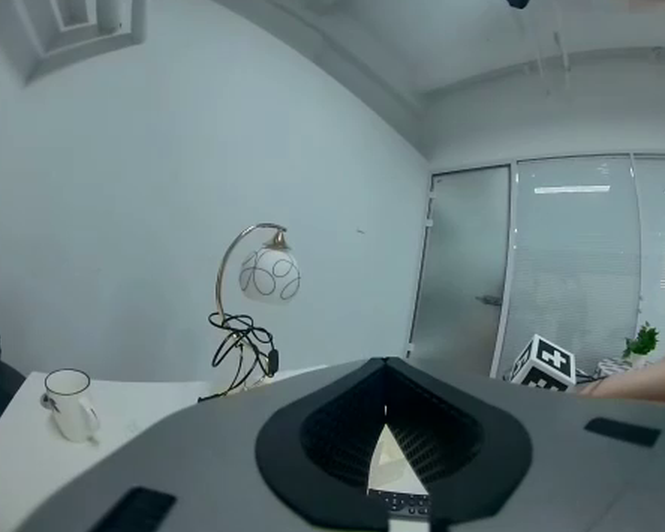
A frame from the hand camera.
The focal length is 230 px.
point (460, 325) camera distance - 1.88 m
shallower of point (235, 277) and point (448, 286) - point (235, 277)
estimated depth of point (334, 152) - 1.55 m
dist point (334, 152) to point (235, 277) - 1.08 m
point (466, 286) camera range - 1.87 m
